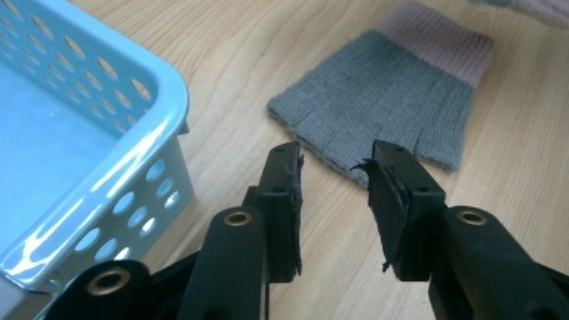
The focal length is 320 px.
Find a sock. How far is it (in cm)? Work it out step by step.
Pixel: (387, 91)
Opposite edges: (353, 40), (450, 169)
Apparent size = sqrt((450 - 353)^2 + (169 - 40)^2) = 161 px
Physical size: about 10.9 cm
Distance from the camera = focal length * physical size / apparent size = 320 * 10.9 / 161 = 21.7 cm
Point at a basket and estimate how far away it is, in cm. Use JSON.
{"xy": [97, 185], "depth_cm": 7.9}
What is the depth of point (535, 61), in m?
0.258
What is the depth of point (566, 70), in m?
0.259
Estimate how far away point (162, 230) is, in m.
0.151
